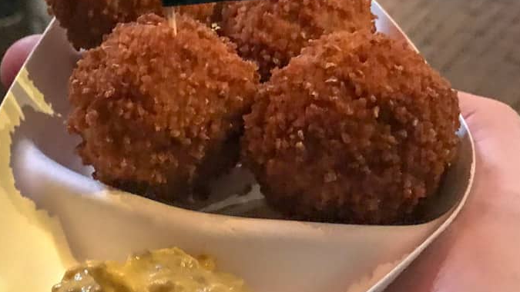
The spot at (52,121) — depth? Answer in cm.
27.9 centimeters.
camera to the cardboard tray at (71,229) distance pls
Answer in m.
0.256 meters.
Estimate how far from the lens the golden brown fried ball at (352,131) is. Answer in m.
0.238 meters.
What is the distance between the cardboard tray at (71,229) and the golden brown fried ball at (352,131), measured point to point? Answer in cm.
5.8 centimeters.
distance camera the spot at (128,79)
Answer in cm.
24.7 centimeters.
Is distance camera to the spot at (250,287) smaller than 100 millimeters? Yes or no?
No.
